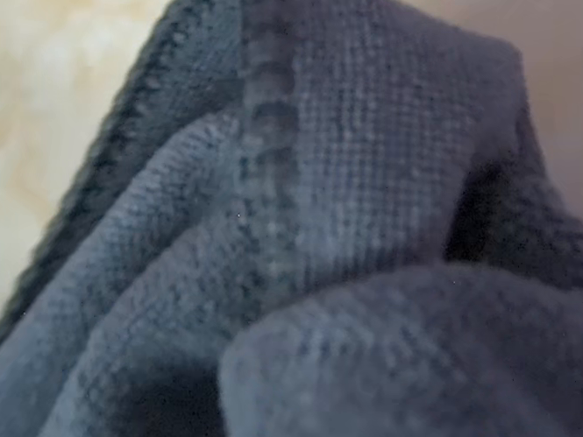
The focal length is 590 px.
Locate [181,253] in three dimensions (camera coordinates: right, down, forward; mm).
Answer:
(-13, 3, 81)

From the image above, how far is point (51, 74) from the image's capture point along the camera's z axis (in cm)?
23.5

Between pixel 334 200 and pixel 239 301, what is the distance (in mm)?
18

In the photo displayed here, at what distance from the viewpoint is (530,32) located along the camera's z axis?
0.423ft

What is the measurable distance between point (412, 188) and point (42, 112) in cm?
20.5

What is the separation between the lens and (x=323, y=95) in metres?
0.068

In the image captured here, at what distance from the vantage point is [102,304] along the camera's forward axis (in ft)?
0.308

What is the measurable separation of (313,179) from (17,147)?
0.211 meters

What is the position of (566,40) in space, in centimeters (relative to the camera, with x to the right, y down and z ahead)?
(6.4, -3.8, 12.5)

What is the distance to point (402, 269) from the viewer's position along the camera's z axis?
0.218 ft

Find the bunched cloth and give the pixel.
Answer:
(346, 299)

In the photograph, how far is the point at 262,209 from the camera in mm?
69

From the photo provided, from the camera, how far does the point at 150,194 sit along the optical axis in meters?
0.087

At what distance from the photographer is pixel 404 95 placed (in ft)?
0.222
